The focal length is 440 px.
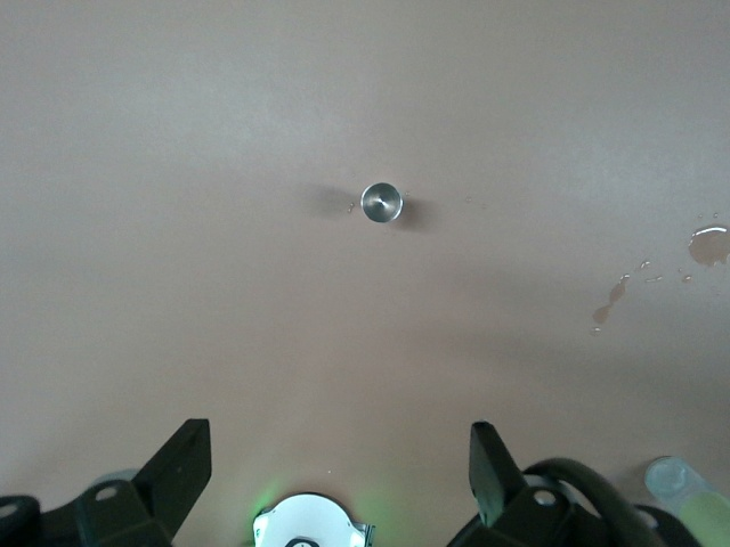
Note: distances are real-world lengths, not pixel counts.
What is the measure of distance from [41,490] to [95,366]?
0.853 feet

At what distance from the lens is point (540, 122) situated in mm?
605

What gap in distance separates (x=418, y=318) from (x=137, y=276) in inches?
17.03

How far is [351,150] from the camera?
24.48 inches

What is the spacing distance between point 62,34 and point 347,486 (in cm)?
79.4

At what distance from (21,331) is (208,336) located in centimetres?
30.3

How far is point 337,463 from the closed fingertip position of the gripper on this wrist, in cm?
61.1

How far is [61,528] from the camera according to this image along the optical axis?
0.334ft

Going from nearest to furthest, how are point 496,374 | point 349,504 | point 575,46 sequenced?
1. point 575,46
2. point 496,374
3. point 349,504

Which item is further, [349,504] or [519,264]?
[349,504]

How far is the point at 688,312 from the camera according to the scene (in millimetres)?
652

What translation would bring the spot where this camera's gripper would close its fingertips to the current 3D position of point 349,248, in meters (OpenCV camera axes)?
(-0.017, -0.106, 0.487)

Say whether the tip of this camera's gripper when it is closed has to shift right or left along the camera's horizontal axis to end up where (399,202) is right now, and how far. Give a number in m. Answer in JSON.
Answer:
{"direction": "right", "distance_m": 0.048}

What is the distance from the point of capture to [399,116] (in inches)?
24.02

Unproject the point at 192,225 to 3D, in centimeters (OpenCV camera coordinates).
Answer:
(-26.1, -7.9, 65.2)

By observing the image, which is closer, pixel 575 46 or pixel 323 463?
pixel 575 46

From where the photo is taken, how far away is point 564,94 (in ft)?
1.955

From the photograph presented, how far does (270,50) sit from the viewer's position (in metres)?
0.598

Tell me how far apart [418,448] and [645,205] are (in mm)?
499

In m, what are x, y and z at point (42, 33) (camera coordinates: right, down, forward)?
(-0.448, -0.337, 0.605)

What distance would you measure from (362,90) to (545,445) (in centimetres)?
60.9

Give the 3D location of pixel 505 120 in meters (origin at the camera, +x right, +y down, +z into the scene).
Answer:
(0.189, -0.218, 0.606)

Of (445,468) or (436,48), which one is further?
(445,468)

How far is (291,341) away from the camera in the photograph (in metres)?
0.684

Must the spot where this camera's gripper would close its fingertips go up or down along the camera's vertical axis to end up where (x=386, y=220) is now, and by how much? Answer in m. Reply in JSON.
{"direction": "up", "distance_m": 0.132}

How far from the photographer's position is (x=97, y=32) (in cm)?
60.2

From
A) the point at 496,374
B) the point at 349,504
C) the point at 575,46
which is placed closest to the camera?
the point at 575,46
